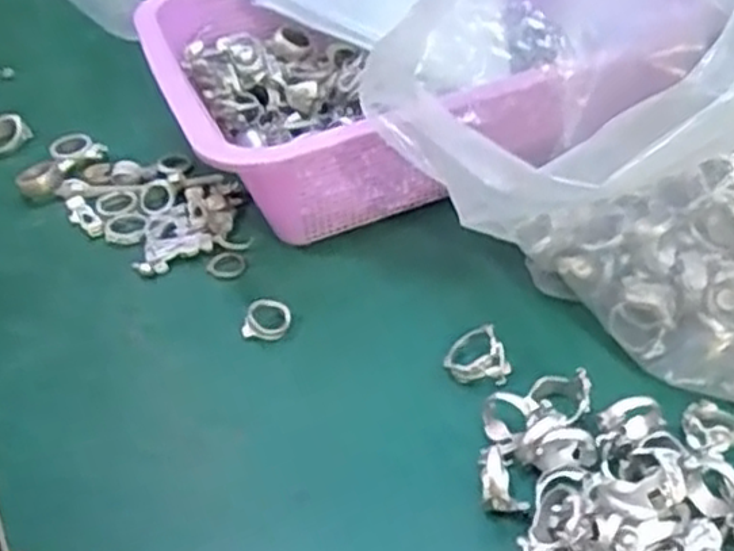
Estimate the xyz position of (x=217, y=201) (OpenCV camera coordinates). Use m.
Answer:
(-0.084, -0.042, 0.511)

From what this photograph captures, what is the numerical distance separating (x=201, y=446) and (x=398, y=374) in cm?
9.2

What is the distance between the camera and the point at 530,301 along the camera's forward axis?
0.427 metres

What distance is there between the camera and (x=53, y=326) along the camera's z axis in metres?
0.455

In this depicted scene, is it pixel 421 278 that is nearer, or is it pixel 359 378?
pixel 359 378

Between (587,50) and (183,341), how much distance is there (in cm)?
24.0

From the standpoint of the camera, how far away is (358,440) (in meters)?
0.386

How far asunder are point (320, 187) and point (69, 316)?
14.1cm

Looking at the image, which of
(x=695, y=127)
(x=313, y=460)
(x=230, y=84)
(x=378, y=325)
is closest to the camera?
(x=695, y=127)

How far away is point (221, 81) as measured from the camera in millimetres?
511

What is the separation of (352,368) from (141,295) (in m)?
0.124

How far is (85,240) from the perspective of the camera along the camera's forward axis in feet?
1.669

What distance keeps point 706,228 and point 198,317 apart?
244mm

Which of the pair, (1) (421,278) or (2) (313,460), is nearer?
(2) (313,460)

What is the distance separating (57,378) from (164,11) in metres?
0.232

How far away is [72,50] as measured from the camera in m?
0.686

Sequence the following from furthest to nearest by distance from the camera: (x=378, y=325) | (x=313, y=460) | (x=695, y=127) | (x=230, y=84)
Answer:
(x=230, y=84)
(x=378, y=325)
(x=313, y=460)
(x=695, y=127)

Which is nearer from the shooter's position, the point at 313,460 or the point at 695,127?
the point at 695,127

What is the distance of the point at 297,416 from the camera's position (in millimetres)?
402

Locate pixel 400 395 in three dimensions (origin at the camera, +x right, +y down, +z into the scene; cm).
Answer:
(1.5, 5.4, 39.9)

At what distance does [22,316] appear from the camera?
465 millimetres

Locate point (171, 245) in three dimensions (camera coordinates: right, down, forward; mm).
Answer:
(-104, -16, 489)

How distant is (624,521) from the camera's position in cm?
29.2
